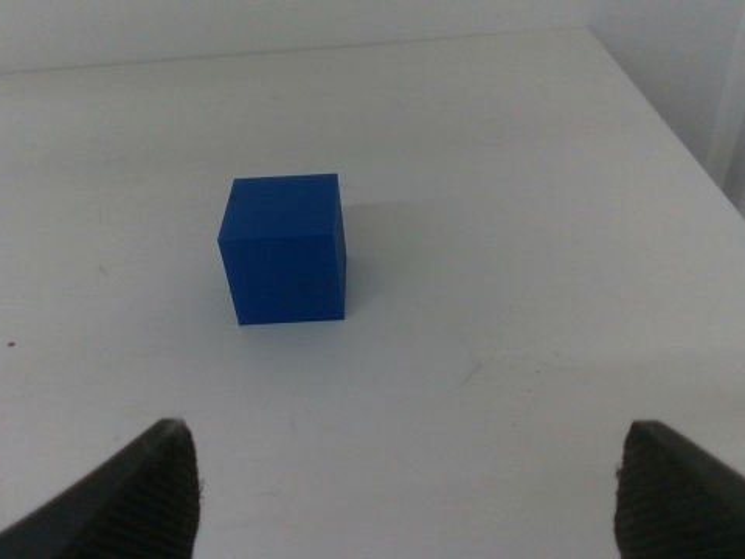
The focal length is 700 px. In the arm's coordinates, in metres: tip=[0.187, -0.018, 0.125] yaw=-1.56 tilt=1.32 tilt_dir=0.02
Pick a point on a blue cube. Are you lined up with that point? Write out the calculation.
Blue cube: pixel (281, 239)
Going straight down, the gripper lands: below the picture
Error right in the picture ≈ -0.048 m
Error up in the picture ≈ 0.179 m
Picture right, in the arm's axes = (cos(yaw), sin(yaw)) = (cos(-1.56), sin(-1.56)) = (0.011, -1.000)
Picture up, in the arm's axes = (-sin(yaw), cos(yaw)) = (1.000, 0.011)
Move = error right * picture right + error up * picture up = -0.048 * (0.011, -1.000) + 0.179 * (1.000, 0.011) = (0.178, 0.050) m
Goal = tip + move = (0.187, -0.018) + (0.178, 0.050) = (0.365, 0.032) m
Distance to move = sqrt(0.178^2 + 0.050^2) = 0.185 m
Lined up (within 0.02 m)? 0.185 >= 0.02, so no
